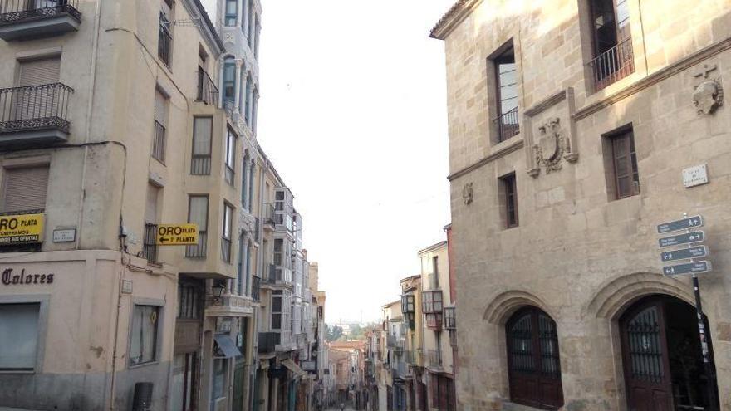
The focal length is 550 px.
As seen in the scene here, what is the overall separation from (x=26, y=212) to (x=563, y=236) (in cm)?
1125

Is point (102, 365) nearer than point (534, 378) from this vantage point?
Yes

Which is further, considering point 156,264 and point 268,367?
point 268,367

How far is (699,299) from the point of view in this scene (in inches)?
321

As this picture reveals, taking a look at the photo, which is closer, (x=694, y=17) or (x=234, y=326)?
(x=694, y=17)

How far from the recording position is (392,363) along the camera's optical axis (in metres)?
46.4

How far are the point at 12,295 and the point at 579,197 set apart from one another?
11574 mm

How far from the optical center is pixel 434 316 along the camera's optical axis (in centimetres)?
3112

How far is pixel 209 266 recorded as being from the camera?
1425 centimetres

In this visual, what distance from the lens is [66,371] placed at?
10320 millimetres

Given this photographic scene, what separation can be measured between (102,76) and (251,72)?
9.41 m

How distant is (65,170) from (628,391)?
1203 cm

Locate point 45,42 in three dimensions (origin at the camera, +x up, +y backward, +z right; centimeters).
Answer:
(355, -1205, -698)

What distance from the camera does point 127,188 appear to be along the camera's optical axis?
11695 millimetres

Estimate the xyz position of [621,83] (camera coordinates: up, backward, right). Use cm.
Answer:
(236, -1069, 496)

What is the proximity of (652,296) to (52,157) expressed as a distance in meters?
12.1

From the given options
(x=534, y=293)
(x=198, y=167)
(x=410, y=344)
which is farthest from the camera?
(x=410, y=344)

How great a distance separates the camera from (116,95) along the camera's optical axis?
11492 mm

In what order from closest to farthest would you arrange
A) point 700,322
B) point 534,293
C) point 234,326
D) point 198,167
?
point 700,322 < point 534,293 < point 198,167 < point 234,326

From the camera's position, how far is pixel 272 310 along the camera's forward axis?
27.6 metres

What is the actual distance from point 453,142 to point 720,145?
8.25 metres

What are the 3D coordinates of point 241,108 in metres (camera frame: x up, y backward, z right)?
(3.43, -19.53, -4.39)

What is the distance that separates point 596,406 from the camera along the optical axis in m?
10.8
